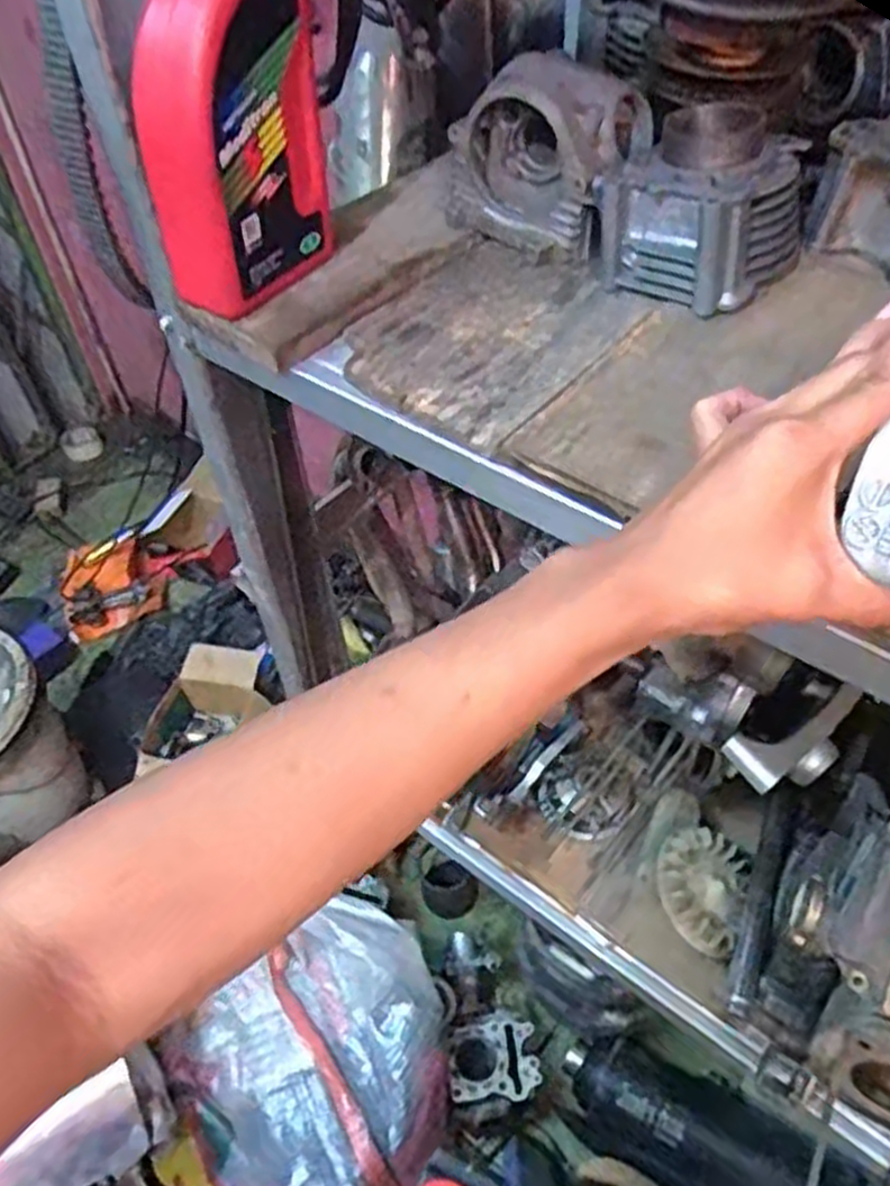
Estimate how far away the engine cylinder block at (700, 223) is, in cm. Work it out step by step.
Edges: (703, 103), (703, 318)
True size ~ 14.4 cm
Size in the image = 318 - 103 = 215 px
Focal length ~ 880 px
Distance from the camera = focal length * true size / size in the image = 880 * 14.4 / 215 = 58.9 cm
